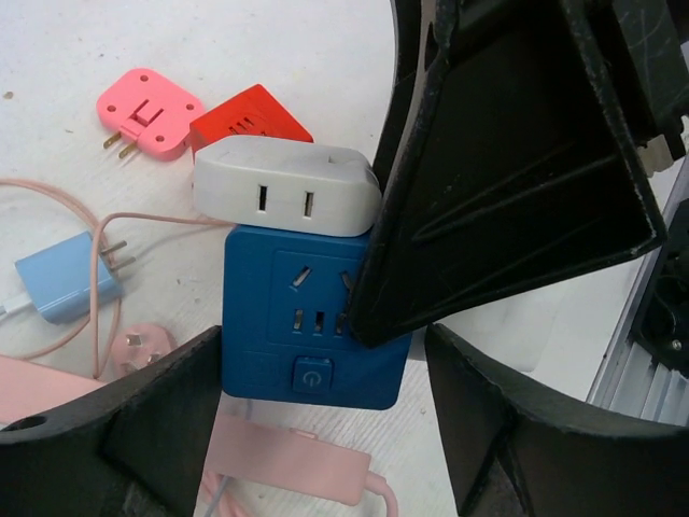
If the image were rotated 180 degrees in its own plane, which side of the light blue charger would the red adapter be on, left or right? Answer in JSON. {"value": "left"}
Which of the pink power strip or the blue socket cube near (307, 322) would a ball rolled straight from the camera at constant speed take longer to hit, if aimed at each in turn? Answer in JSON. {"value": "the pink power strip"}
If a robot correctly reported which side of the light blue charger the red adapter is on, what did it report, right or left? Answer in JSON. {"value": "right"}
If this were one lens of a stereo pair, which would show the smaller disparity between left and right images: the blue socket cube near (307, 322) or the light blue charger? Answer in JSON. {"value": "the light blue charger"}
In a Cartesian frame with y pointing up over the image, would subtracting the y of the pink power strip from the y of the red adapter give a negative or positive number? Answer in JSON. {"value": "positive"}
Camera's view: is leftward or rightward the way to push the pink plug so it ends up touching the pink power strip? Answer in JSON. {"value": "rightward"}
